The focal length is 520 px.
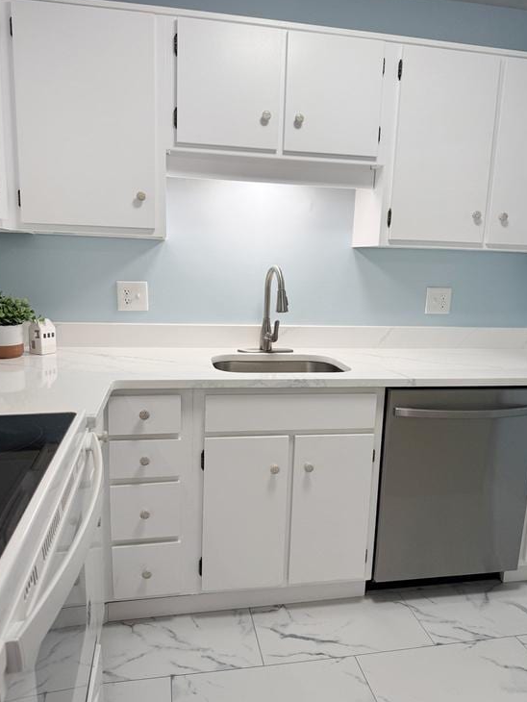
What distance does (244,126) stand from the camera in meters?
1.82

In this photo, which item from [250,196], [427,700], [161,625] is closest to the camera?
[427,700]

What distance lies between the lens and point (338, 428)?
5.93 feet

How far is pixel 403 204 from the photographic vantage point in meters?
1.99

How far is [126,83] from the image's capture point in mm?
1734

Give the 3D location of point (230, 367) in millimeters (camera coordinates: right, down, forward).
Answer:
(-136, 70, 2148)

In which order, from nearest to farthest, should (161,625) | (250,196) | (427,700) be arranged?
(427,700)
(161,625)
(250,196)

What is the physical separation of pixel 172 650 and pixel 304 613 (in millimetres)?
496

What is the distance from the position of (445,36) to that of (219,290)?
1.41 meters

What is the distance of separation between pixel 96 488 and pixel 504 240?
5.99 ft

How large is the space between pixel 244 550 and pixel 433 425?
0.79 metres

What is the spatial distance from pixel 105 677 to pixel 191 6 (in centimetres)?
233

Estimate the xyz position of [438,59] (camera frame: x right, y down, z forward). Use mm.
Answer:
(638, -1066, 1920)

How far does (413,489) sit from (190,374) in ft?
2.96

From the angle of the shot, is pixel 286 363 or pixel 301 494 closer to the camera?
pixel 301 494

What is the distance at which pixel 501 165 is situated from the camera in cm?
204

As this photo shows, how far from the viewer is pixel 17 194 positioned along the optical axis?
175cm

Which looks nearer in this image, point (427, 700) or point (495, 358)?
point (427, 700)

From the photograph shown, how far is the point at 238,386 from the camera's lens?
1673mm

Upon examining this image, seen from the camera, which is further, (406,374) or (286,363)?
(286,363)

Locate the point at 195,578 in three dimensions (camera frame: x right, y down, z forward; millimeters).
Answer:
(-236, 794, 1813)

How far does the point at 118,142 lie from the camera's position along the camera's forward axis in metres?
1.76

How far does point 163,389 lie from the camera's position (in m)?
1.67
